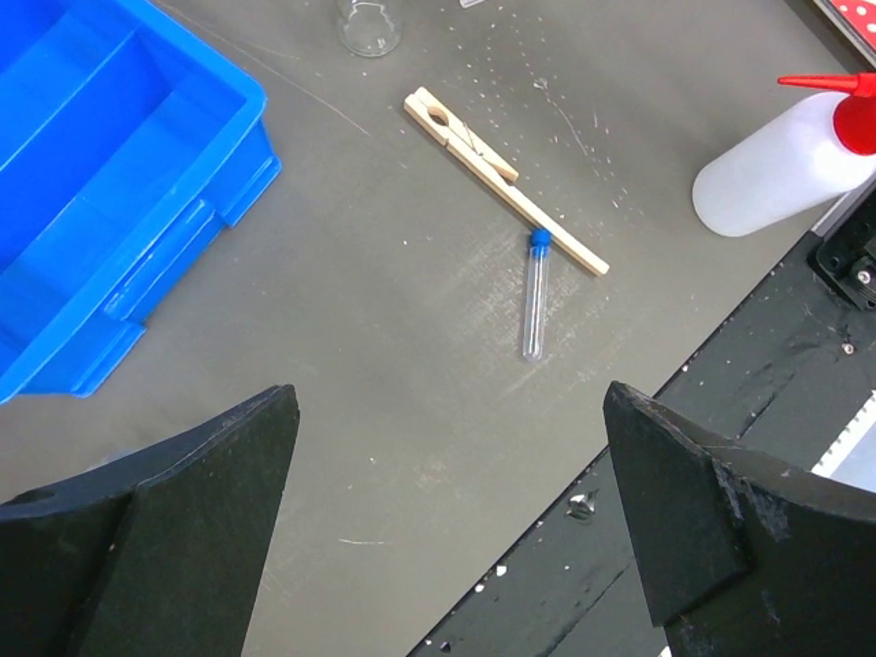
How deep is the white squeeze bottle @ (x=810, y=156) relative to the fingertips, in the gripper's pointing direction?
around 18.3 cm
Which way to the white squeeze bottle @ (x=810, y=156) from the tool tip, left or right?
right
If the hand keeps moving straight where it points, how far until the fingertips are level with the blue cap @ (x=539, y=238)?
around 19.7 cm
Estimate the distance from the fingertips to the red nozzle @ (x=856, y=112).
around 27.4 cm
